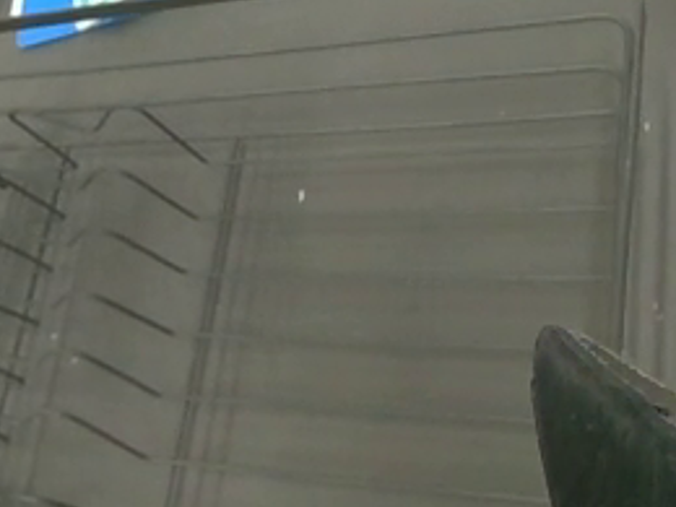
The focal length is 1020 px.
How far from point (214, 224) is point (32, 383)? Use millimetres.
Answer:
130 mm
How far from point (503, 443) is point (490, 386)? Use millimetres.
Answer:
25 mm
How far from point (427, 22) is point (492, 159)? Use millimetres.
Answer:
90 mm
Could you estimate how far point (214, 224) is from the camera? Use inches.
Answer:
20.9 in
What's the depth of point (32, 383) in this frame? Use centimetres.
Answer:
53.9 cm
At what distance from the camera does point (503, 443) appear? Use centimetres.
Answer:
43.4 cm
